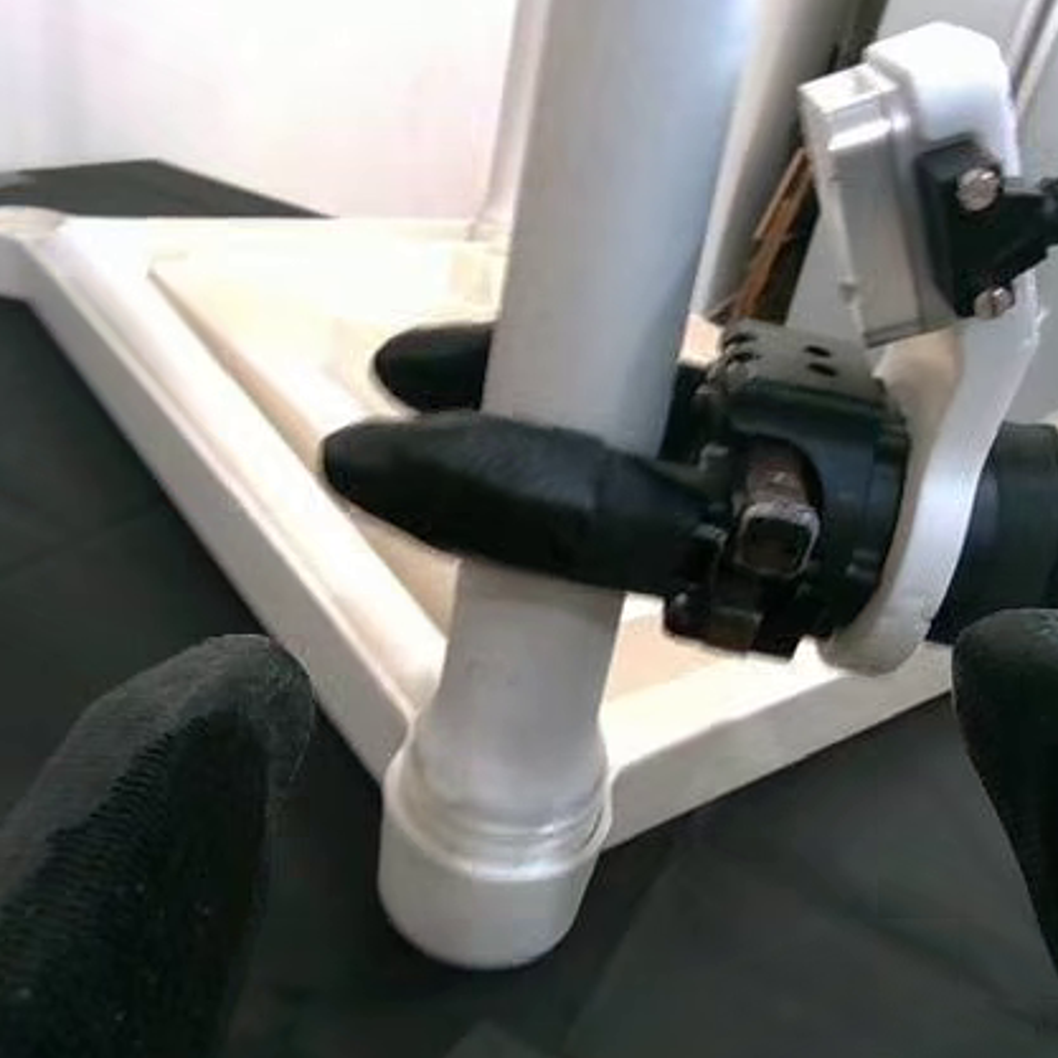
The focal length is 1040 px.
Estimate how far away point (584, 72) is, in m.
0.172
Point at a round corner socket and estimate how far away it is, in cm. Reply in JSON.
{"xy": [470, 909], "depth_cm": 24.9}
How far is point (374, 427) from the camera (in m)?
0.196
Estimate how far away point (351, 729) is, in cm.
30.3
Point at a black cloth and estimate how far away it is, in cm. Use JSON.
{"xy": [810, 973], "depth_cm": 28.3}
